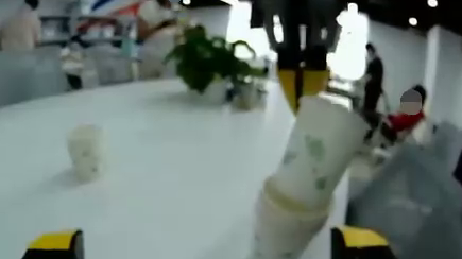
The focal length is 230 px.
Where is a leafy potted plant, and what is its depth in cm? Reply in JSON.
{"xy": [205, 59], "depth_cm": 79.1}
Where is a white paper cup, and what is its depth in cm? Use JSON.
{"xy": [85, 137], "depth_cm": 32.2}
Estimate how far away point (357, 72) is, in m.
3.940
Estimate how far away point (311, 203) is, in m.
0.162
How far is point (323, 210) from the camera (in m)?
0.163
